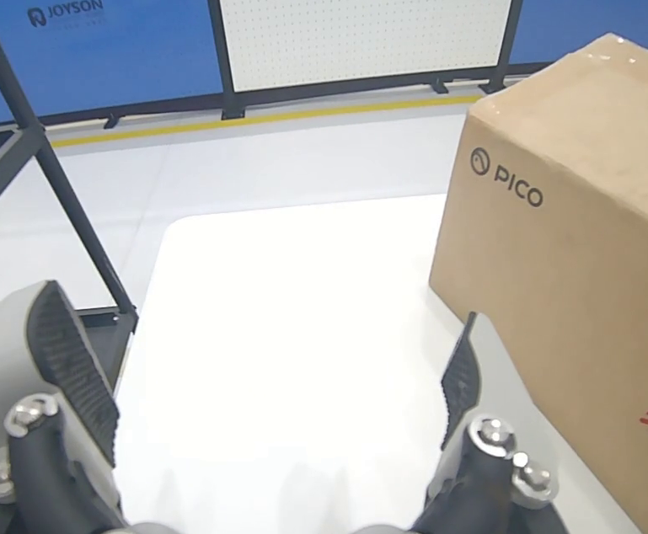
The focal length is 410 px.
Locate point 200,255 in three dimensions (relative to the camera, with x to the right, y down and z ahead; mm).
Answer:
(-135, -13, 433)

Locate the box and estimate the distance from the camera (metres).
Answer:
(625, 272), 0.217 metres

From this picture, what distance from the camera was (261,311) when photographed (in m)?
0.373

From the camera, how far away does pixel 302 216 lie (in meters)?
0.478

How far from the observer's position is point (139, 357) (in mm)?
333

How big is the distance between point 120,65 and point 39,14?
1.458 ft

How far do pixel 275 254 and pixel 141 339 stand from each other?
16.3 cm

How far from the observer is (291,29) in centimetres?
209.5

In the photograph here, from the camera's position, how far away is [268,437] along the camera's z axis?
0.284m

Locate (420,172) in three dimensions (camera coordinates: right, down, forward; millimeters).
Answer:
(404, -402, 1823)

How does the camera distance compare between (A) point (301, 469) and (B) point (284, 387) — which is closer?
(A) point (301, 469)

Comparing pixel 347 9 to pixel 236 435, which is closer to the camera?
pixel 236 435

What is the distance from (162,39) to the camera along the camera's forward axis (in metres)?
2.035

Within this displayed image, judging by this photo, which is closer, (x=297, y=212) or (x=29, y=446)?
(x=29, y=446)

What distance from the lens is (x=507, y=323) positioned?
30.7 cm

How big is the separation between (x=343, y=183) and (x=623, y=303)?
159.2 cm

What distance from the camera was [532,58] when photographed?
7.637ft

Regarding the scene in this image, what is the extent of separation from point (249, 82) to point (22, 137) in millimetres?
2005
